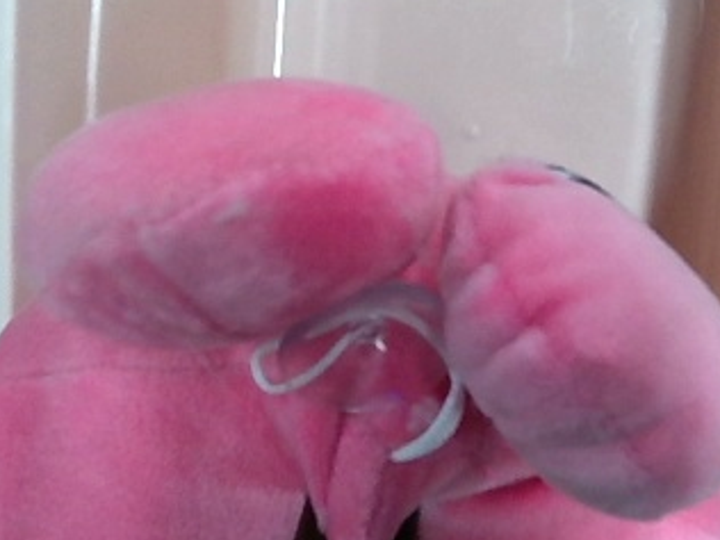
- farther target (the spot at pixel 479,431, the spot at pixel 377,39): spot at pixel 377,39
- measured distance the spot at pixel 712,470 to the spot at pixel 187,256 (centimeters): 8
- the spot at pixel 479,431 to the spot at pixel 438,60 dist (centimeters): 24
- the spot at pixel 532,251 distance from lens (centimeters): 13
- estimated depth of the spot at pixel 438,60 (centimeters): 34
